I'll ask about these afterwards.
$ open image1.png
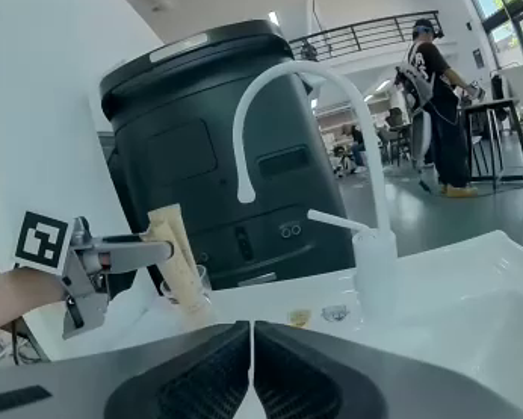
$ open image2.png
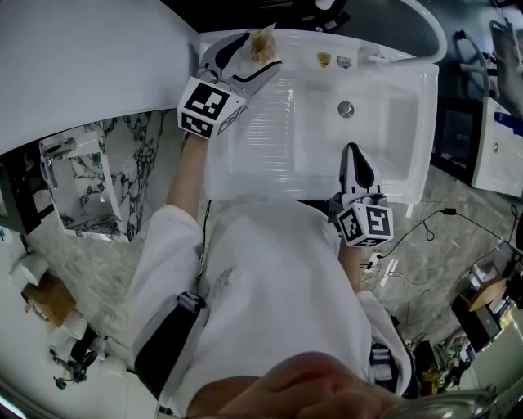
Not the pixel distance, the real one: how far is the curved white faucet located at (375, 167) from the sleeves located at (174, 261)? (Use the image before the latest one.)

My estimate is 29.3 cm.

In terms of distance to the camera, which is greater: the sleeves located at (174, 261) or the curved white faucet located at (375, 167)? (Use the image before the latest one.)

It would be the sleeves.

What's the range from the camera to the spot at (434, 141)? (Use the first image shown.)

Its depth is about 173.5 cm.

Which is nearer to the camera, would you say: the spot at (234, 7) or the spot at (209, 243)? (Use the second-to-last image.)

That would be the spot at (209, 243).

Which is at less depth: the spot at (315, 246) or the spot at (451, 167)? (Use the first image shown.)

It's the spot at (315, 246).

